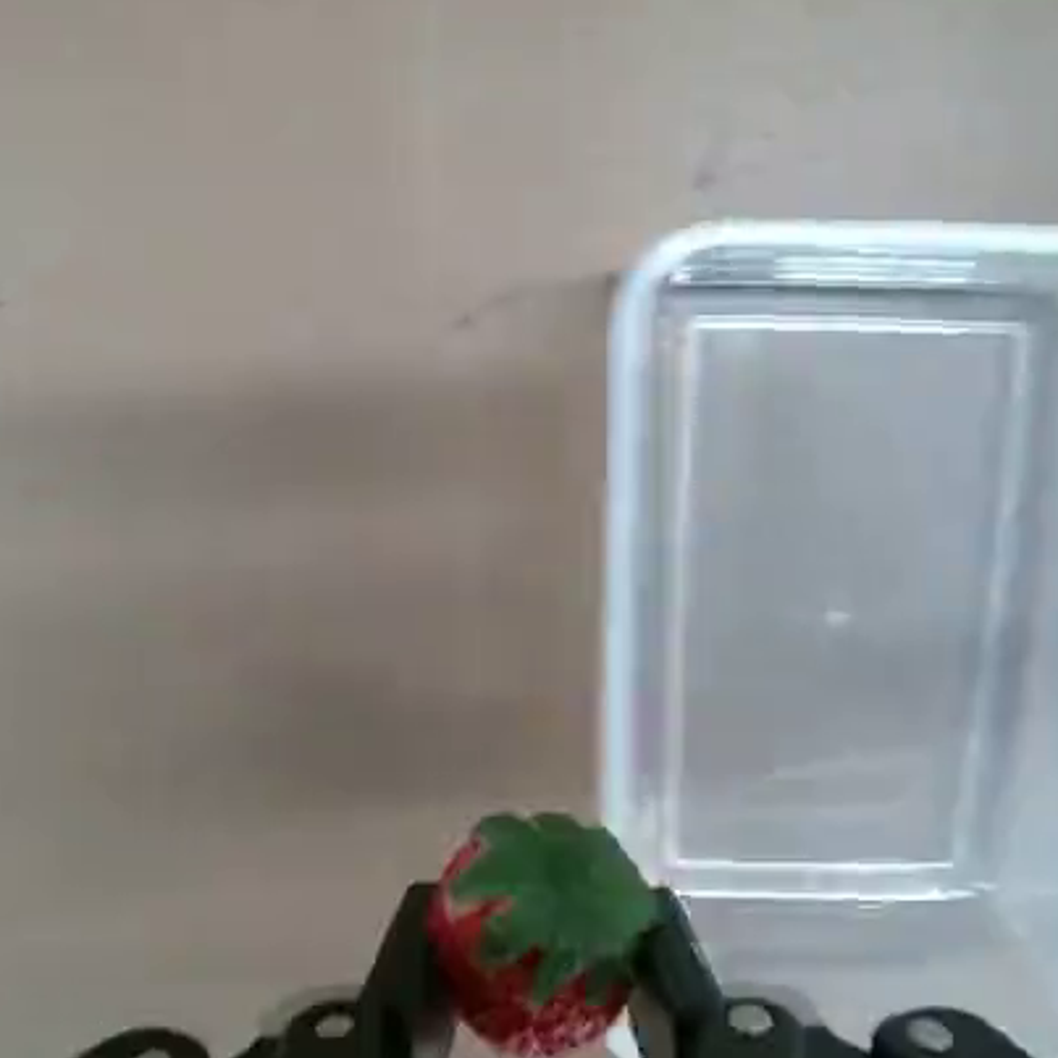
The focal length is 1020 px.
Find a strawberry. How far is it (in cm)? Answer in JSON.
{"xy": [542, 933], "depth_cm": 13.2}
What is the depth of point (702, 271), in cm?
25.8
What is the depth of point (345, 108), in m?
0.249
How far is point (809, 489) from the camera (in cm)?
27.3
